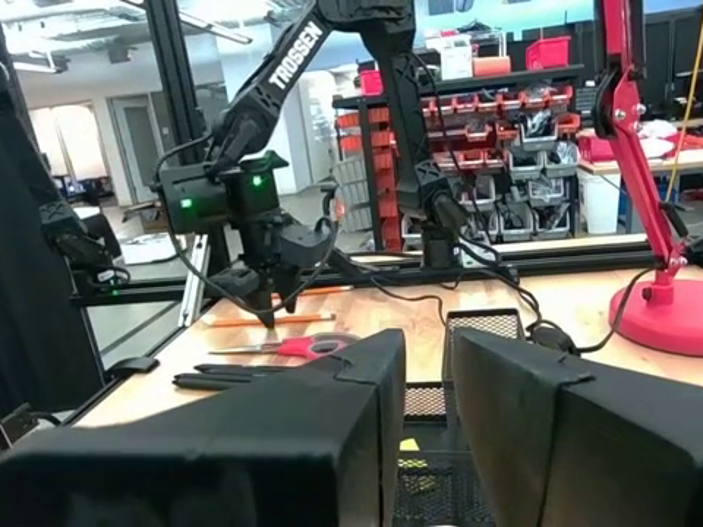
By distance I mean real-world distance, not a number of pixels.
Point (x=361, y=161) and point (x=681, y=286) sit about 226.5 cm from each other.
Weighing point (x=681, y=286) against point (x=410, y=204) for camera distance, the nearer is point (x=681, y=286).
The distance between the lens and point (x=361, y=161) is 266.8 cm.
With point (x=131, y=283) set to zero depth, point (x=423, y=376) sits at -38.3 cm.
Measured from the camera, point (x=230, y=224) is 59.1 cm away.
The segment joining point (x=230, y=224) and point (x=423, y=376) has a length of 29.9 cm.
